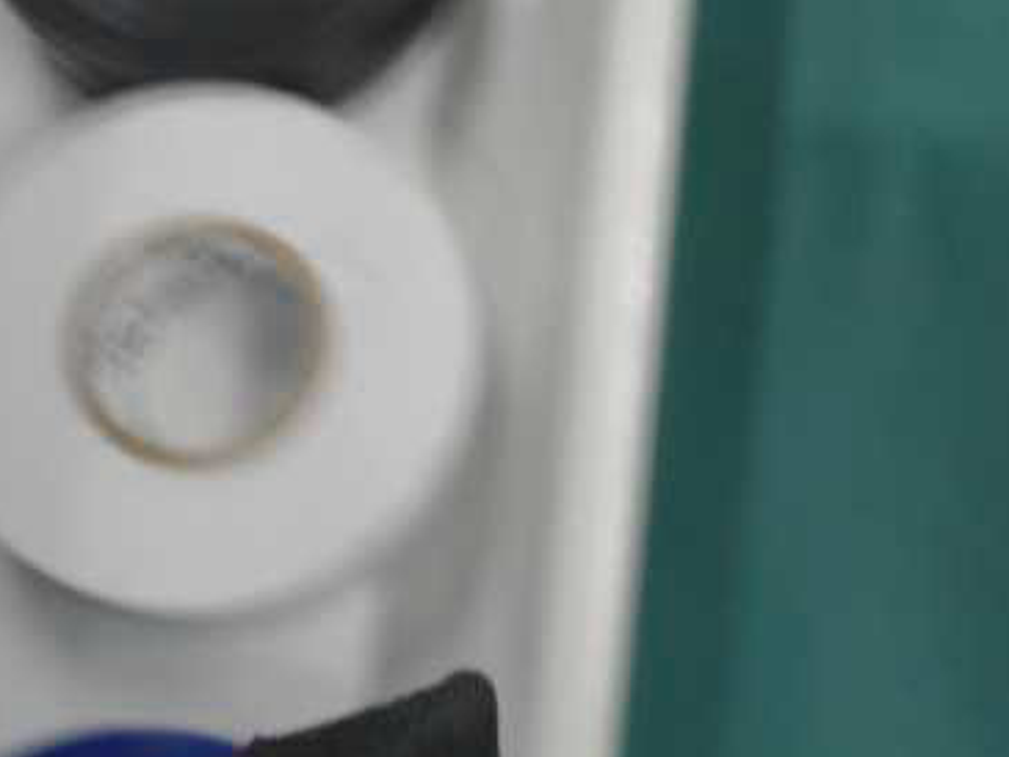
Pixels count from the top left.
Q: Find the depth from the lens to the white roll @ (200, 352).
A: approximately 0.259 m
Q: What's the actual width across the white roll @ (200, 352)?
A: approximately 0.074 m
